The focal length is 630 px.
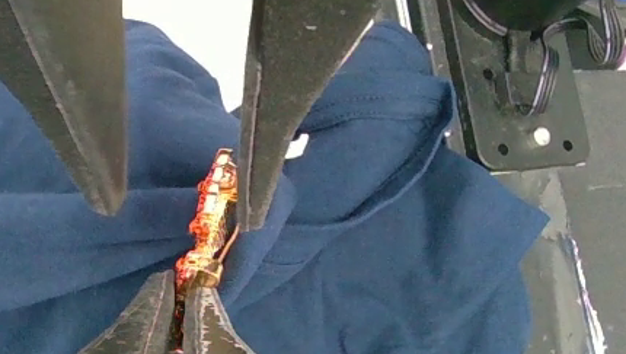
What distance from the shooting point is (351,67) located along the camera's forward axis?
296mm

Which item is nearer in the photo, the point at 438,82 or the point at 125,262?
the point at 125,262

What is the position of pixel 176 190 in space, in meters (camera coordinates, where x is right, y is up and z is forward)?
(-0.040, -0.004, 0.178)

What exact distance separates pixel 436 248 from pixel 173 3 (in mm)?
171

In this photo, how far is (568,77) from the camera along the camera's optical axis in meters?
0.363

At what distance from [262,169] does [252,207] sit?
1.1cm

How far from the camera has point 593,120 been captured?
37.1 cm

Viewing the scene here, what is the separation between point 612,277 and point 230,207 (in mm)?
270

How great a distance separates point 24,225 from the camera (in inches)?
6.91

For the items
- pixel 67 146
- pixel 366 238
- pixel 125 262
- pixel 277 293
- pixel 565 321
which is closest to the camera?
pixel 67 146

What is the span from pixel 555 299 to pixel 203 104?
218 millimetres

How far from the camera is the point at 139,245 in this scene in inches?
7.09

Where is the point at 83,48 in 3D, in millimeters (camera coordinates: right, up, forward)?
(-38, 21, 99)

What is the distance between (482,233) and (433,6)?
0.409ft

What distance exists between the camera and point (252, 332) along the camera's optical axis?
0.884ft

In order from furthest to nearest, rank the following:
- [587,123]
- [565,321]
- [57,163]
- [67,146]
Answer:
[587,123] > [565,321] > [57,163] > [67,146]

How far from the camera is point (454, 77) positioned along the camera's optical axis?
0.342m

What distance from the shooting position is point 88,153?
0.360 feet

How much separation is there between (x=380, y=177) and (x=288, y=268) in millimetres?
60

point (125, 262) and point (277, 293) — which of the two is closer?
point (125, 262)

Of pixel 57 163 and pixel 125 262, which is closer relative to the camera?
pixel 125 262

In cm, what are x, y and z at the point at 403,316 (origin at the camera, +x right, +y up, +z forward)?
(4.0, -6.4, 29.5)

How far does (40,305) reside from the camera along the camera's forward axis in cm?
23.3
